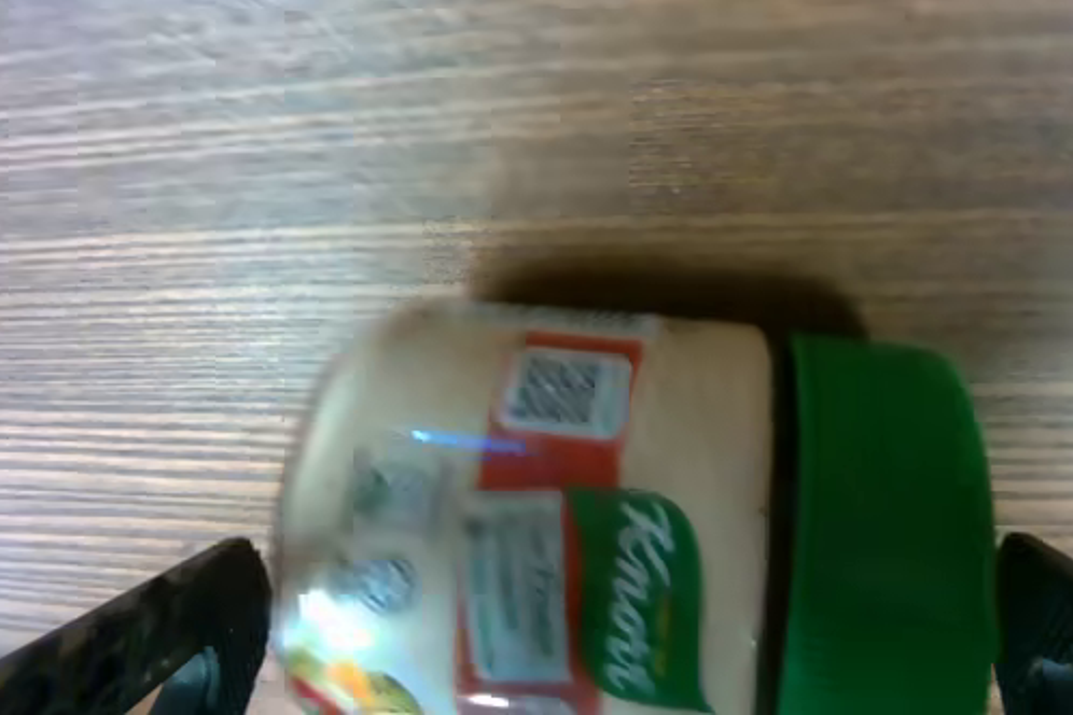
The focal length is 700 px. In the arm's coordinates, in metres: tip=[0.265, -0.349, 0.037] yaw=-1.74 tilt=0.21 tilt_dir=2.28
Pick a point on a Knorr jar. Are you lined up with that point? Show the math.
Knorr jar: pixel (630, 511)
Going straight down, the gripper lands at: (660, 367)
Gap right in the image ≈ 0.002 m
Gap up in the image ≈ 0.021 m (measured in the arm's xy plane; from this camera angle, the point appears below the landing spot)
Image right, in the arm's axes = (cos(yaw), sin(yaw)) = (cos(-1.74), sin(-1.74)) = (-0.168, -0.986)
Image up, in the arm's axes = (-sin(yaw), cos(yaw)) = (0.986, -0.168)
Move = gap right × image right + gap up × image up = 0.002 × (-0.168, -0.986) + 0.021 × (0.986, -0.168) = (0.020, -0.006) m
Target = tip + move = (0.265, -0.349) + (0.020, -0.006) = (0.285, -0.355) m
Length of the move = √(0.020² + (-0.006)²) = 0.021 m
Lined up (within 0.02 m)? 0.021 ≥ 0.02, so no
